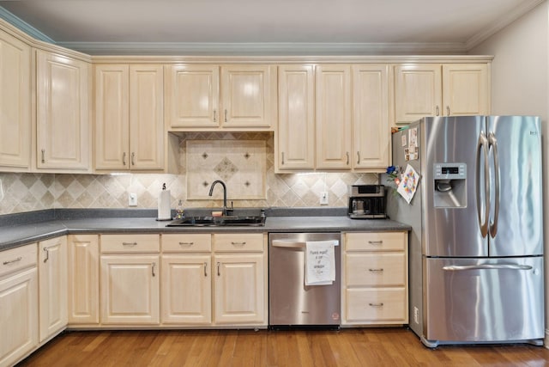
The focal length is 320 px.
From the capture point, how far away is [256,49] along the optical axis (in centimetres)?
325

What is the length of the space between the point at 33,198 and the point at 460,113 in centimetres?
402

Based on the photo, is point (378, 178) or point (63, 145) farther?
point (378, 178)

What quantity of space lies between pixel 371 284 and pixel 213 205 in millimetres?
1683

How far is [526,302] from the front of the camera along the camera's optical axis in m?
2.35

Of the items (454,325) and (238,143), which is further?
(238,143)

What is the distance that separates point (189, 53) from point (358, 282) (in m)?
2.74

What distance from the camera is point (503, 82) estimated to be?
2775mm

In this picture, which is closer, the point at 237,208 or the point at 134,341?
the point at 134,341

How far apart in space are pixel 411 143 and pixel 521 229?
39.4 inches

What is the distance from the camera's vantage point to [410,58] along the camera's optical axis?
9.52ft

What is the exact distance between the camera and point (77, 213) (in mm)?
3158

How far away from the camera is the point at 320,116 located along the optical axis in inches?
114

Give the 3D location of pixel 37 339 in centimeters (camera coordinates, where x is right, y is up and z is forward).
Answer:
(-169, -111, 224)

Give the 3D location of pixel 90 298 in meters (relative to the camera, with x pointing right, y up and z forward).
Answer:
(-1.49, -0.93, 2.56)

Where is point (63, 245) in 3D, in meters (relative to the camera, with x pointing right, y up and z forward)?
(-1.67, -0.49, 2.50)

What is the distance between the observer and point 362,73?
9.52ft

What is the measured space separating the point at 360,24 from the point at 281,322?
269 centimetres

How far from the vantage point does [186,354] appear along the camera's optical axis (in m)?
2.30

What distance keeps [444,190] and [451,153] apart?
11.3 inches

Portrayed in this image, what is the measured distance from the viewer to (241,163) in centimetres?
325
